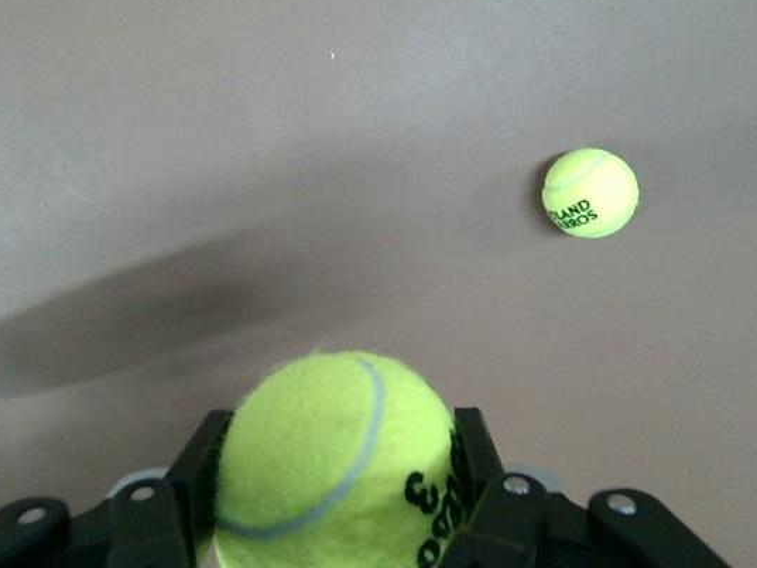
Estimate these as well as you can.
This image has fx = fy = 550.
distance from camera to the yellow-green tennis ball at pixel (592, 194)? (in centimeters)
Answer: About 38.9 cm from the camera.
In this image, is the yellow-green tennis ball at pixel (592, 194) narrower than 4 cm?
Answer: no
